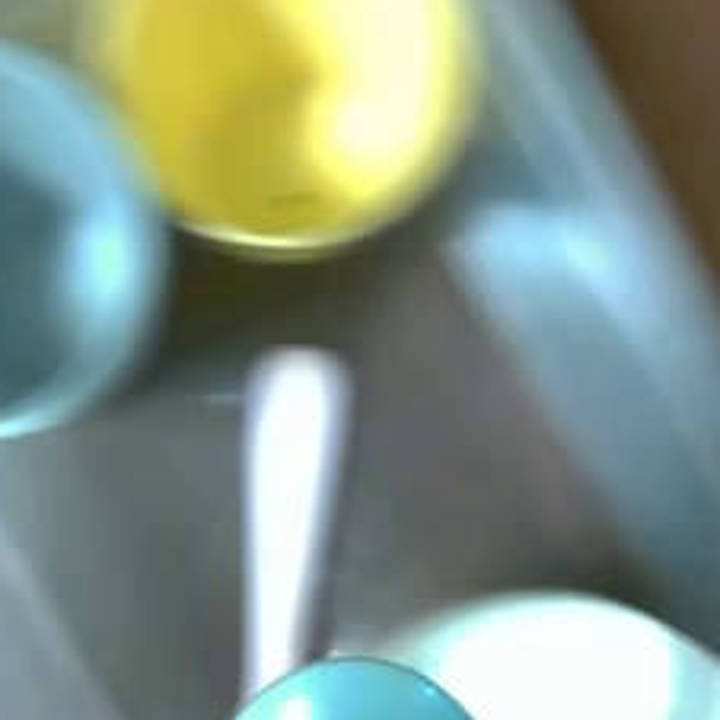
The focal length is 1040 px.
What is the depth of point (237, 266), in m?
0.306
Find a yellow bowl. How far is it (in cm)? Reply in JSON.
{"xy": [281, 46], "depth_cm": 23.7}
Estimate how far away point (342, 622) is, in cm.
31.2
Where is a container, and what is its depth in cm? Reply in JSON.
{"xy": [571, 463], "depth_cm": 31.4}
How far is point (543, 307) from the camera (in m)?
0.312
